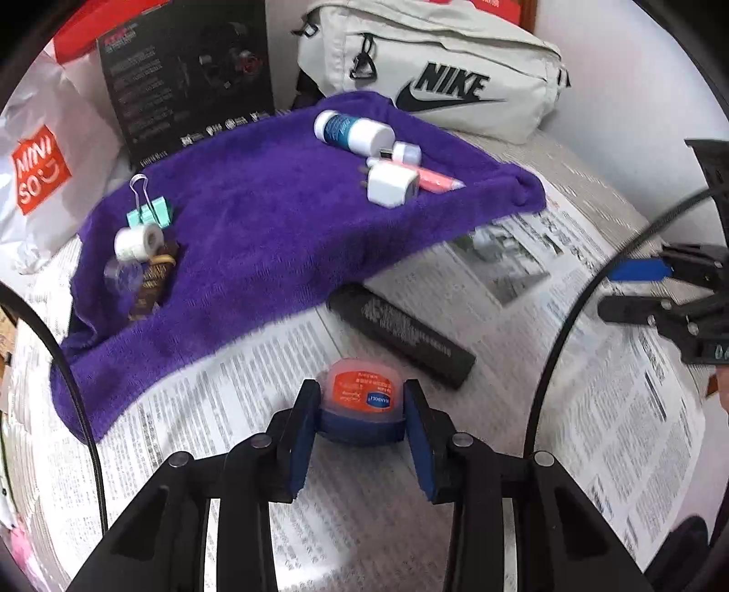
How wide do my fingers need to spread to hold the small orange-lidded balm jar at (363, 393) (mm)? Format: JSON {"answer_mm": 32}
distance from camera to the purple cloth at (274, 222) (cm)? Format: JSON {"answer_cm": 18.2}
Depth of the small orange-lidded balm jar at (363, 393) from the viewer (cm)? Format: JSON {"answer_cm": 10.7}
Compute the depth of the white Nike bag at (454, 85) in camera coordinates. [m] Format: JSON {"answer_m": 0.235}
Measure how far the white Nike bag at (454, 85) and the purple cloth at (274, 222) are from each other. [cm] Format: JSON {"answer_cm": 27.9}
